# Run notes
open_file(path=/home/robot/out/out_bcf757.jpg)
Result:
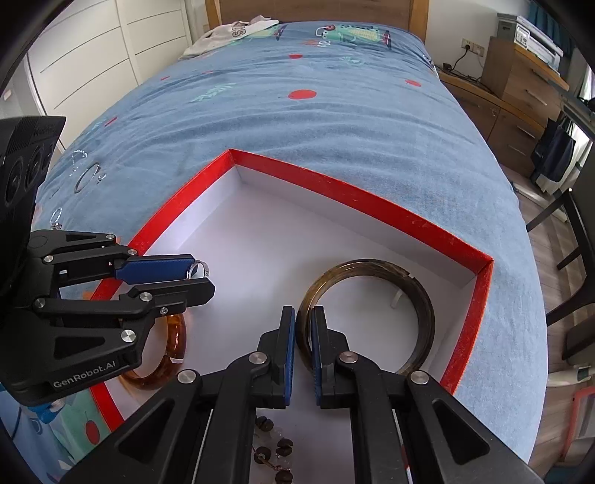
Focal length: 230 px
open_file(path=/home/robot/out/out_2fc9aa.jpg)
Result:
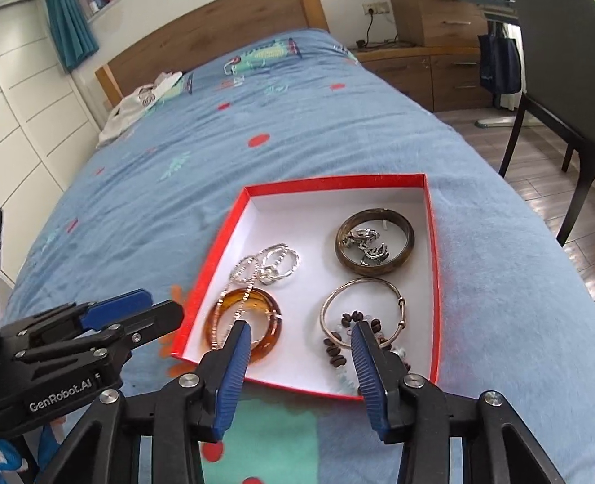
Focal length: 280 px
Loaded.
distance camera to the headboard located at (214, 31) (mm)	1277
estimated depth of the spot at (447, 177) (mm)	288
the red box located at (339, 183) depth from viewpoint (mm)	281
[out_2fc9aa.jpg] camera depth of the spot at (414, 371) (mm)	162
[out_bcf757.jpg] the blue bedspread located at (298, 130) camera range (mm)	226
